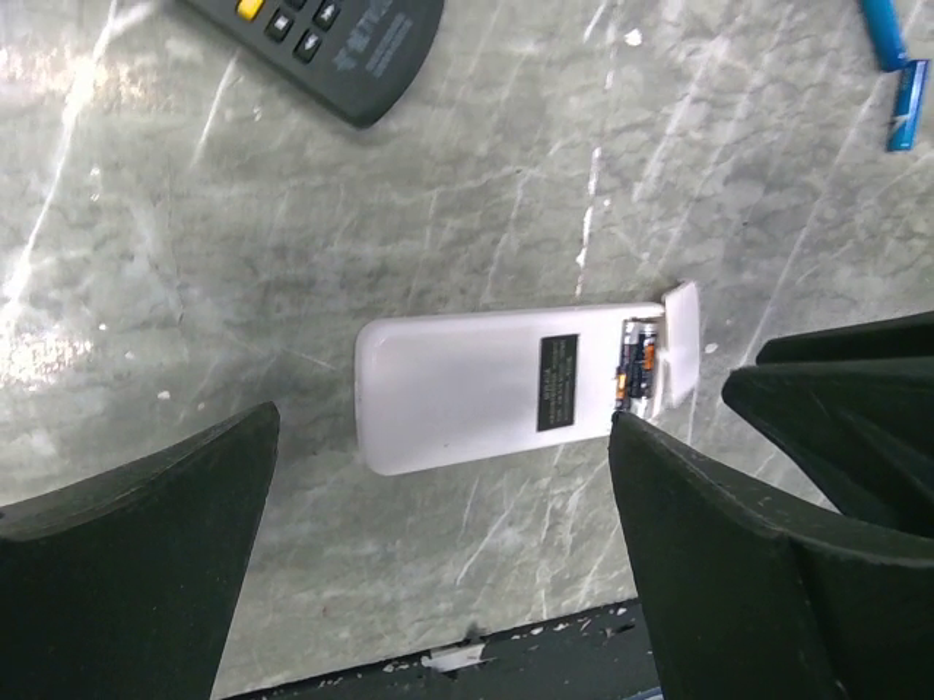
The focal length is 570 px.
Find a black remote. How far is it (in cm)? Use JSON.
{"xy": [355, 54], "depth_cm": 15.1}
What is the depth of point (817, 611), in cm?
6.1
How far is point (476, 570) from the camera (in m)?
0.24
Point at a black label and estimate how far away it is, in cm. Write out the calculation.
Pixel: (559, 350)
Edge pixels: (555, 427), (559, 337)
Size in the image = √((559 − 555)² + (427 − 337)²) = 90 px
Real size ≈ 3.6 cm
Depth = focal length × real size ÷ size in the image = 570 × 3.6 ÷ 90 = 22.8 cm
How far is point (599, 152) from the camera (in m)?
0.22
